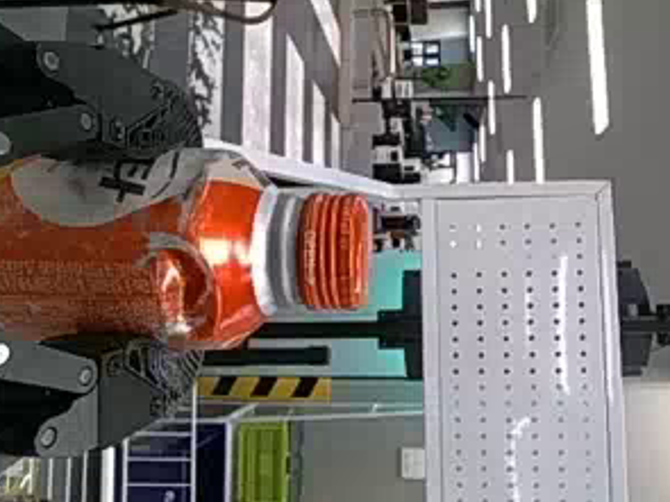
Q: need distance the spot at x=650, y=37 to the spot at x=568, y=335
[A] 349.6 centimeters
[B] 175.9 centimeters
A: A
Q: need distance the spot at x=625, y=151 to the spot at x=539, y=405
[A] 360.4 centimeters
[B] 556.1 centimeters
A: A
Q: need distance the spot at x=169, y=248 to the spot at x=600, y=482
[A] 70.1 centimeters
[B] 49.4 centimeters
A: B
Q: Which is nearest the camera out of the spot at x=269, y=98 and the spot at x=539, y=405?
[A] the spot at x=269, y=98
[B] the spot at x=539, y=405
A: B
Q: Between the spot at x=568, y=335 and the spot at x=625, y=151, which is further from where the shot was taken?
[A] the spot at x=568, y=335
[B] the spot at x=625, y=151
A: B
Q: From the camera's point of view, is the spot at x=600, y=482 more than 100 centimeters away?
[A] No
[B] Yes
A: A
